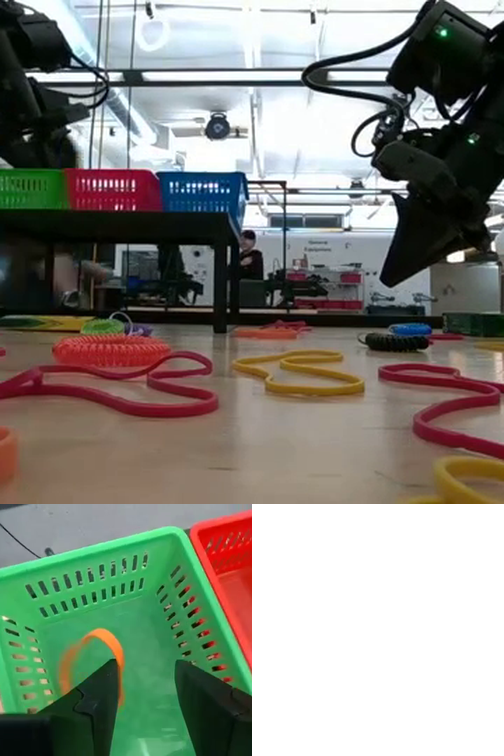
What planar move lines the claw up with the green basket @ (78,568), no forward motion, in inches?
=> Left 1.5 inches / up 1.8 inches
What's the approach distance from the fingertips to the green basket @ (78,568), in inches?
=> 1.2 inches
